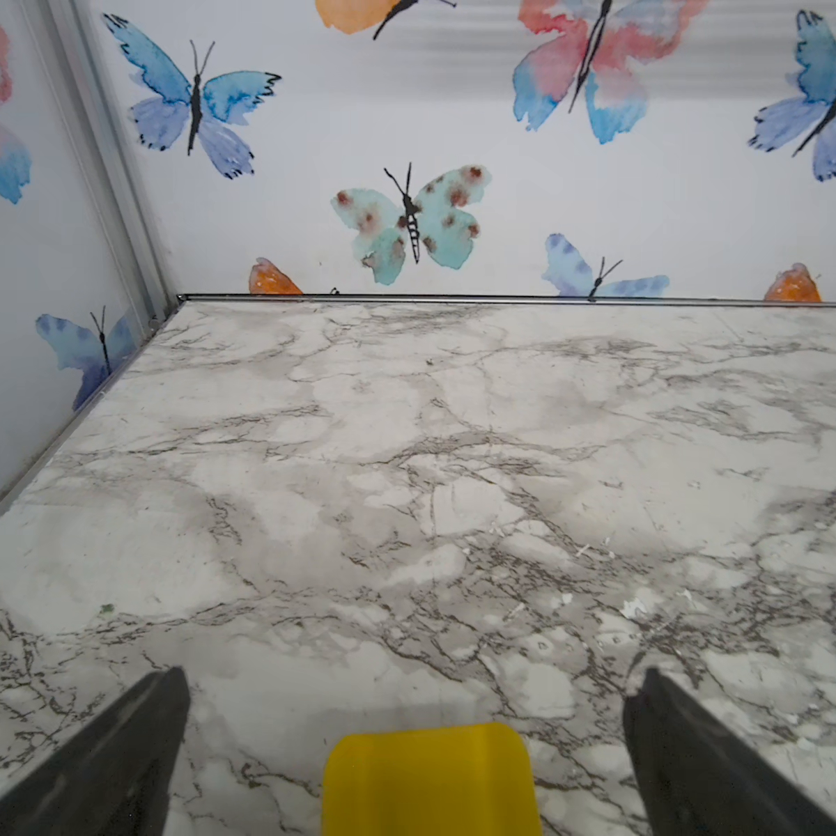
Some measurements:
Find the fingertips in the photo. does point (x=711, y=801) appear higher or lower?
lower

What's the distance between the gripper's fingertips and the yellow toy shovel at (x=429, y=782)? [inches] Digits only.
3.4

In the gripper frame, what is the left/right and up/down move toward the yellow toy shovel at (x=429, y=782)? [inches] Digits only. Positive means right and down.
0.4, 3.2

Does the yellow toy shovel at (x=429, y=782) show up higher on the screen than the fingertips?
no

